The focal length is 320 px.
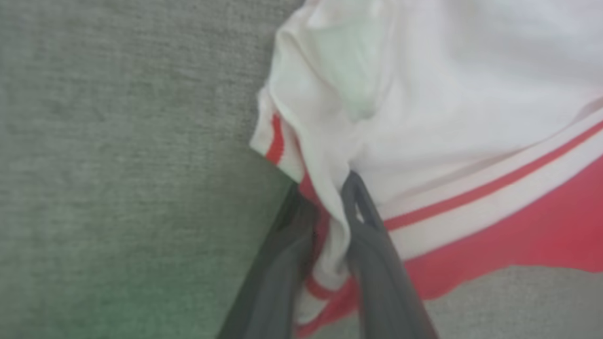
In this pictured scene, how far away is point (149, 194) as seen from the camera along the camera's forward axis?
84 millimetres

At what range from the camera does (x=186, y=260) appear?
0.294 ft

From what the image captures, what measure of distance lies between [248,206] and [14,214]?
0.05 meters

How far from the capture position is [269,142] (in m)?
0.09

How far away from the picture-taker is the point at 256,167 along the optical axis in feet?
0.29

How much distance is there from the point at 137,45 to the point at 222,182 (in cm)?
3.8

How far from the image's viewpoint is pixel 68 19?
0.242 ft

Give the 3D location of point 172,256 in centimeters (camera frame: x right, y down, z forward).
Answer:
(-3.3, 2.3, 8.9)

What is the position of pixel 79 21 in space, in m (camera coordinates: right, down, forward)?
(-0.049, -0.033, 0.074)

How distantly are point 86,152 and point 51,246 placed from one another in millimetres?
24

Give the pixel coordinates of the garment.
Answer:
[498, 84]

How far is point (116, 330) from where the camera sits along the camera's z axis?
8.9cm

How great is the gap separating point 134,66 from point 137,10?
0.51 inches

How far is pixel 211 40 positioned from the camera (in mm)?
81

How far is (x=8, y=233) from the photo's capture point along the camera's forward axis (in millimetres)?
78
